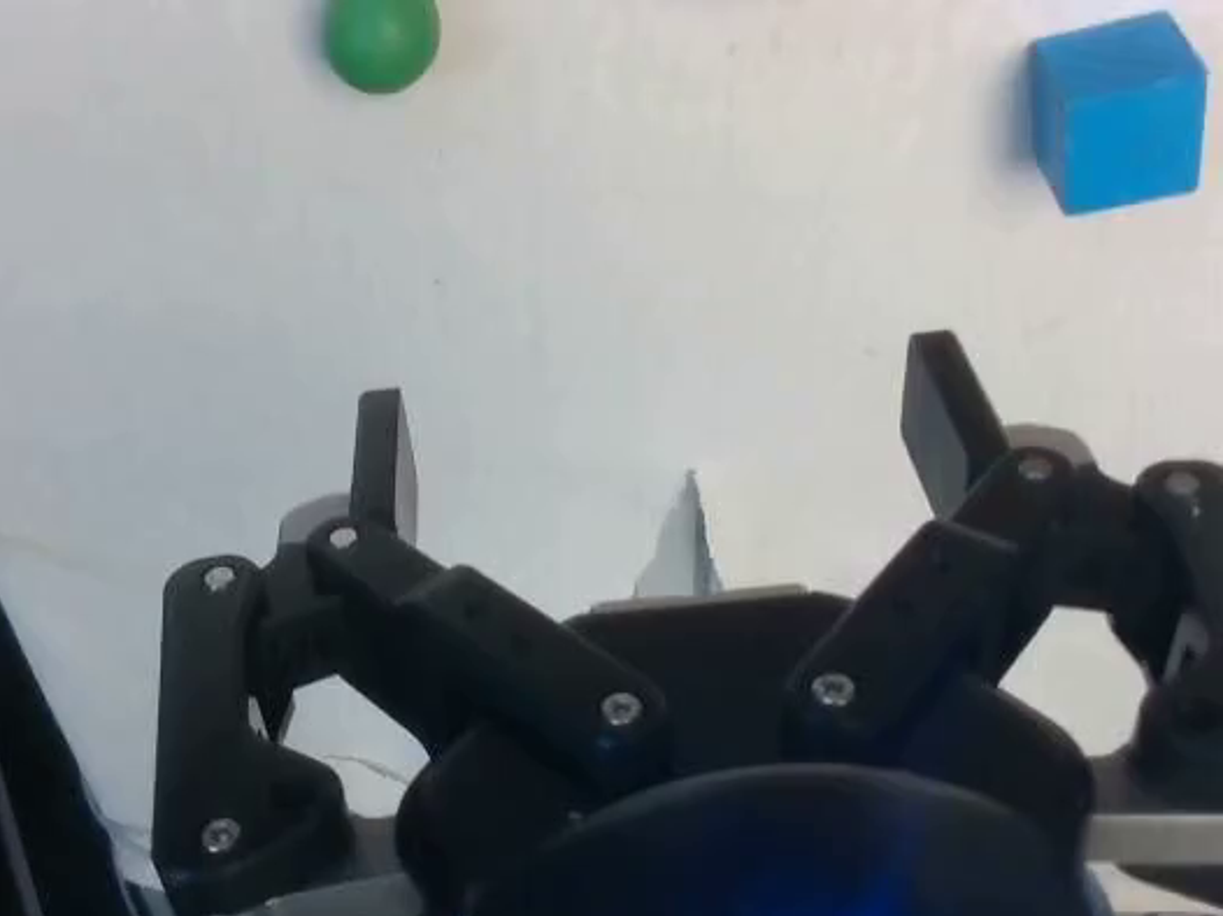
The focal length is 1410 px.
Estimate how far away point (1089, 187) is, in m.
0.529
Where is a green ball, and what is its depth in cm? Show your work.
Position in the image: (377, 40)
Endpoints: (322, 47), (438, 47)
Size in pixels = 438 - 322 = 116 px
Actual size: about 4.2 cm
Depth = focal length * actual size / size in pixels = 1410 * 4.2 / 116 = 51.1 cm
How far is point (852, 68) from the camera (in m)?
0.548
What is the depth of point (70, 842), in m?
1.211
